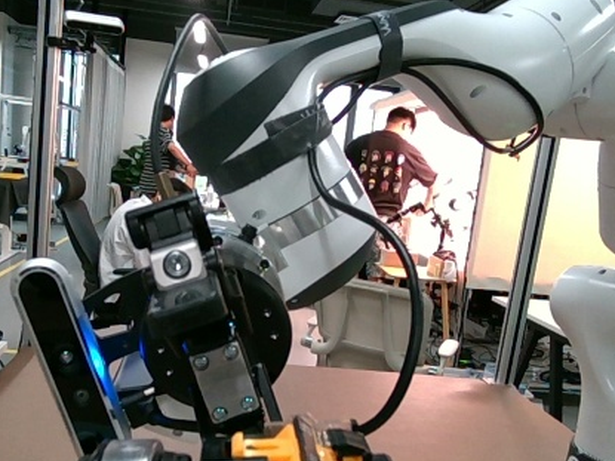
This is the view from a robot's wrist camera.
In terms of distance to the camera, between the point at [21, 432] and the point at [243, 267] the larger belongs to the point at [21, 432].
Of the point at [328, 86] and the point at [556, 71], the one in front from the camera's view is the point at [328, 86].
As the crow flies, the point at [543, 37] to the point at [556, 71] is 3.2 centimeters.
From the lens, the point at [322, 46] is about 44.1 centimeters away.
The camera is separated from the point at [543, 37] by 51.5 centimeters.
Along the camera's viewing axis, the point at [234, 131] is 40.7 centimeters out.
